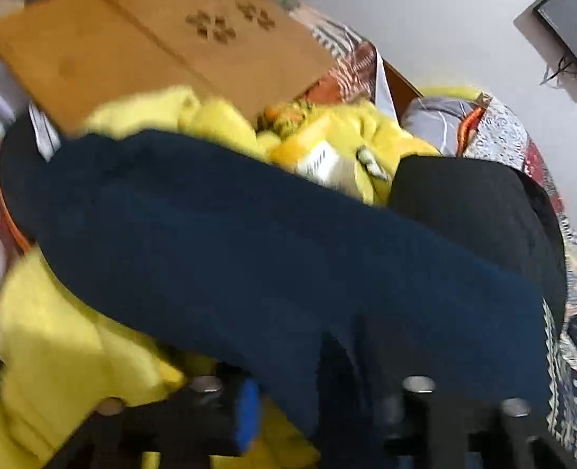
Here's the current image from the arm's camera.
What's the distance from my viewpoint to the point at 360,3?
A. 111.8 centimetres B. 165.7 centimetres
A.
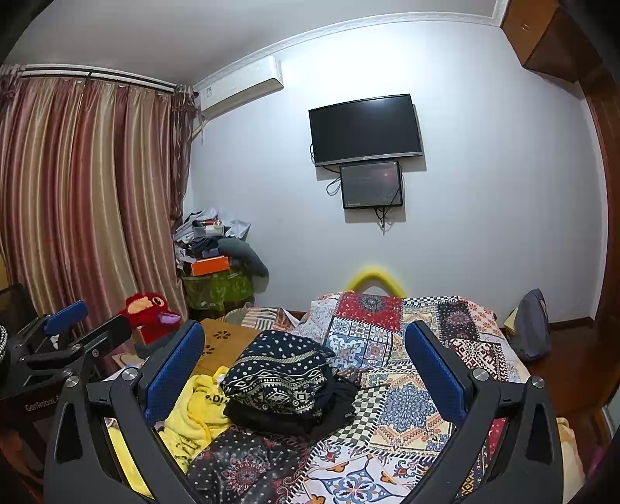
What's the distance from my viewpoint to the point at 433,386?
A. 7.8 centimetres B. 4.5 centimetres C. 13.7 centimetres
A.
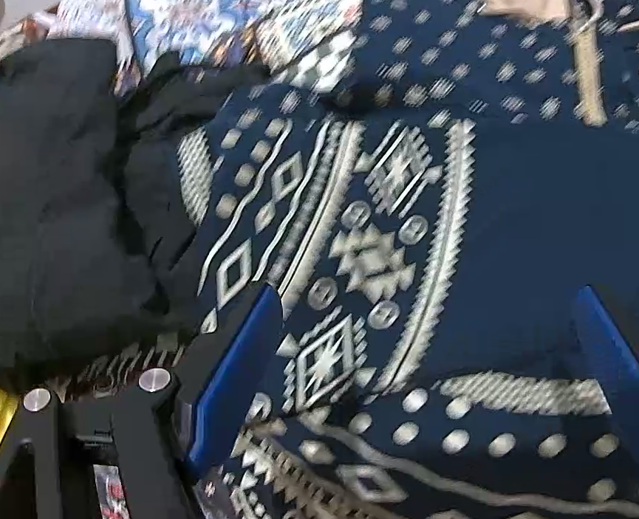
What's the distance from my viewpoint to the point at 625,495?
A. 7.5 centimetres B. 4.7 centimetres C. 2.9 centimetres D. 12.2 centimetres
D.
